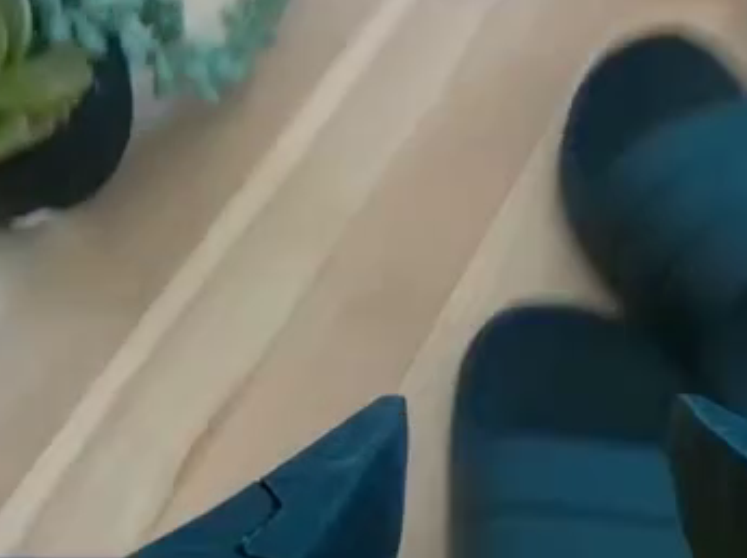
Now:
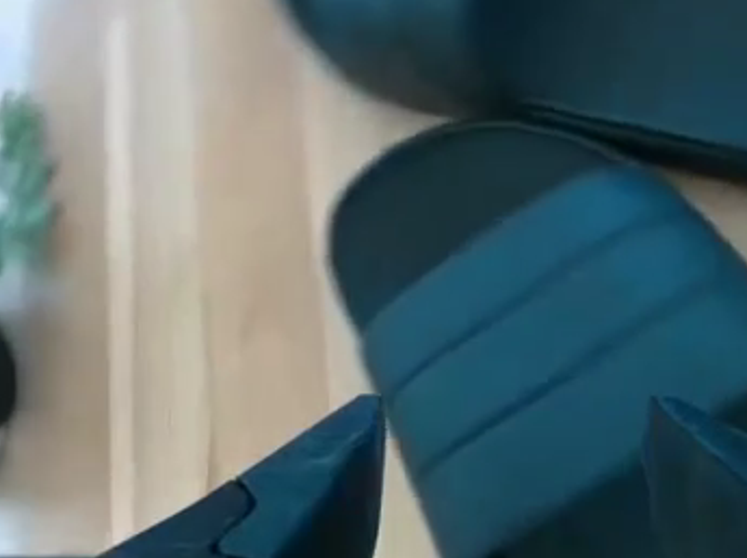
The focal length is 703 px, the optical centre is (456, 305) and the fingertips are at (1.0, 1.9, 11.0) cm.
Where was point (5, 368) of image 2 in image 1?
[109, 165]
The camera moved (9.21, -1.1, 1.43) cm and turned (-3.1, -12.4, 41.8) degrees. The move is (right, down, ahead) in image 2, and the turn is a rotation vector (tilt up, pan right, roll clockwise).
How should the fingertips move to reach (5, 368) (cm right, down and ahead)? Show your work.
Match in image 1: (109, 165)
Lens distortion: small
With the camera's turn undone = (109, 165) rotated by (3.1, 12.4, -41.8) degrees = (254, 338)
Shift in x = 254 − 5 = 249 px
Pixels from centre = 254 − 456 = -202 px
Depth = (focal length × move right − pixels from centre × move ahead) ÷ shift = (703 × 9.21 − (-202) × 1.43) ÷ 249 = (6474.63 − (-288.86)) ÷ 249 = 6763.49 ÷ 249 = 27.2 cm
Right of the camera ≈ -17.7 cm
Down from the camera ≈ 2.5 cm
From the fingertips = (right, down, depth) − fingertips = (-17.7, 2.5, 27.2) − (1.0, 1.9, 11.0) = (-18.7, 0.6, 16.2) cm
Between the fingers? no
